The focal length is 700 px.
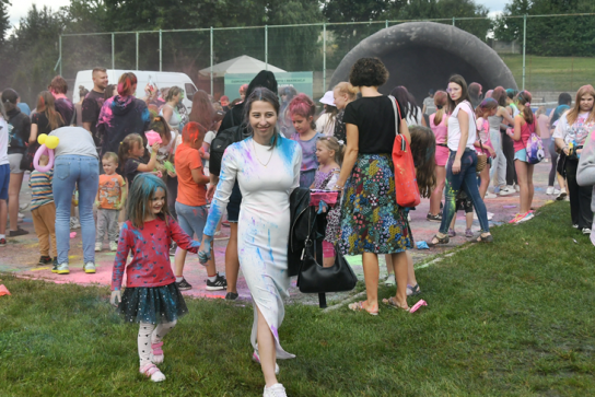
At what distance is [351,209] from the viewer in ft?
18.9

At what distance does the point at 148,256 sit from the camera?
4432 mm

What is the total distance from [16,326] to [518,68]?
63.7ft

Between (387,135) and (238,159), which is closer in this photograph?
(238,159)

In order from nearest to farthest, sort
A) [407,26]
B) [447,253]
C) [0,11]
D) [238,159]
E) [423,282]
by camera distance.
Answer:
[238,159] → [423,282] → [447,253] → [407,26] → [0,11]

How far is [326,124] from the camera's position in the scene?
8483mm

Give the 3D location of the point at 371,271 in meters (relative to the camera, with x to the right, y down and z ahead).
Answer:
(0.59, 0.59, 5.70)

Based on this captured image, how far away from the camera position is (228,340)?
5.06 metres

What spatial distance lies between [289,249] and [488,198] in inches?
350

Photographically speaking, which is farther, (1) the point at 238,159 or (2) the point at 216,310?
(2) the point at 216,310

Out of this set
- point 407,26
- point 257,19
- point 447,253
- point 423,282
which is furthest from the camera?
point 257,19

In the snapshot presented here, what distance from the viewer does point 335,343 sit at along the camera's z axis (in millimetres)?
4980

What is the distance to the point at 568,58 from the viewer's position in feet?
70.2

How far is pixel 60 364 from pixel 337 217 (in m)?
2.52

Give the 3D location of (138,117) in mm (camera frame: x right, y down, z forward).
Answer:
(-1921, -977, 8393)

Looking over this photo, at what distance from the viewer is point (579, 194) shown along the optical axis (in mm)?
8961

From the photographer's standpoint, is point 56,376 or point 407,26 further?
point 407,26

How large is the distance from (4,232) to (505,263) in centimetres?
612

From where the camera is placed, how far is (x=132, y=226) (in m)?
4.44

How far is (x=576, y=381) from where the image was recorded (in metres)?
4.41

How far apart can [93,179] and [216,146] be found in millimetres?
1972

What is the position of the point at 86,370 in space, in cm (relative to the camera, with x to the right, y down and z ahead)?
(-134, 110, 445)

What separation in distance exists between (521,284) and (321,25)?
693 inches
